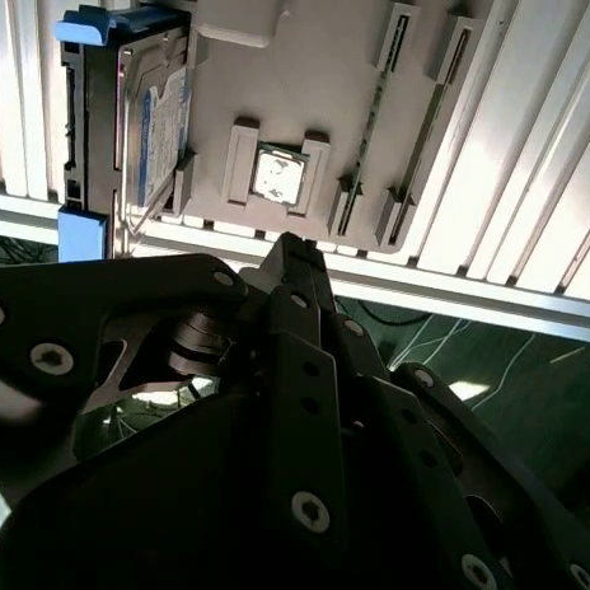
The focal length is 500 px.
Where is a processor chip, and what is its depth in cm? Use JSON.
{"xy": [280, 168], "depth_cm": 34.0}
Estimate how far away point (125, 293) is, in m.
0.094
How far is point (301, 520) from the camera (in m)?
0.064
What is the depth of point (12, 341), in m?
0.072
